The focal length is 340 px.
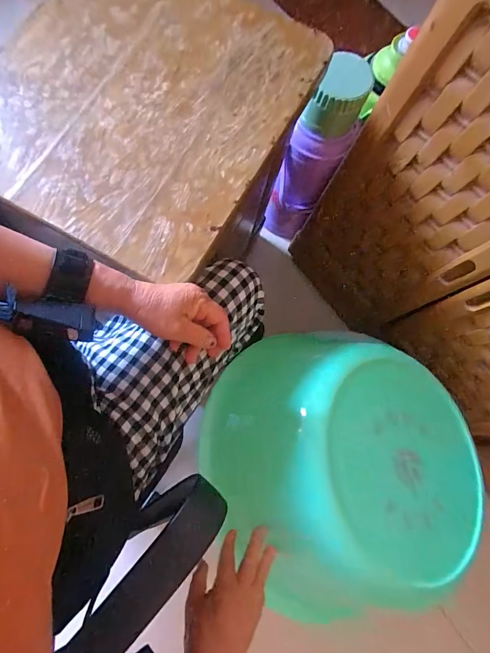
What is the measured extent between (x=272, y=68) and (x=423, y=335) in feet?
1.788

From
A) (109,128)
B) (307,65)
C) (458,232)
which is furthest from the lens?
(458,232)

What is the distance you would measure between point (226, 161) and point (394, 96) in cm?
24.4

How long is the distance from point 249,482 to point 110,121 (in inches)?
22.69

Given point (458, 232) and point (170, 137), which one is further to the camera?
point (458, 232)

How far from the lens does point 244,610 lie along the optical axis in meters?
0.384

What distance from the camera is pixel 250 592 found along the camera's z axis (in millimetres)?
398

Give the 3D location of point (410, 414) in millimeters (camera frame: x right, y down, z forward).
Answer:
(232, 131, 531)

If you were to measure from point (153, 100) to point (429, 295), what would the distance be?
1.808 feet

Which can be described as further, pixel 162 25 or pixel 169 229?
pixel 162 25

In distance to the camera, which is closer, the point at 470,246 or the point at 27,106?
the point at 27,106

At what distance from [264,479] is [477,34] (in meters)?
0.612

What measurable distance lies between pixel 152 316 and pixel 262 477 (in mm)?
371

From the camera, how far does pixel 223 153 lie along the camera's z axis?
0.436m

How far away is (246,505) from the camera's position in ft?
1.803

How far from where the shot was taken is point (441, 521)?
48.1 centimetres

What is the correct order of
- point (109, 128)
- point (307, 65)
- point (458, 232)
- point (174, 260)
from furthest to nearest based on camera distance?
point (458, 232)
point (307, 65)
point (109, 128)
point (174, 260)

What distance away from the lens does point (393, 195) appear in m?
0.604

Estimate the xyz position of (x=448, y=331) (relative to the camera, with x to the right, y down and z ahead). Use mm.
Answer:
(353, 12, 670)

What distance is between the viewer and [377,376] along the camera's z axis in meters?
0.520

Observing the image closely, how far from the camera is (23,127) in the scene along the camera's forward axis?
41.0cm

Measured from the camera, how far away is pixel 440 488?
0.504 meters

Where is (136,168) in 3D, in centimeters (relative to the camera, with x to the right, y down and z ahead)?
(-14.0, -19.5, 41.1)
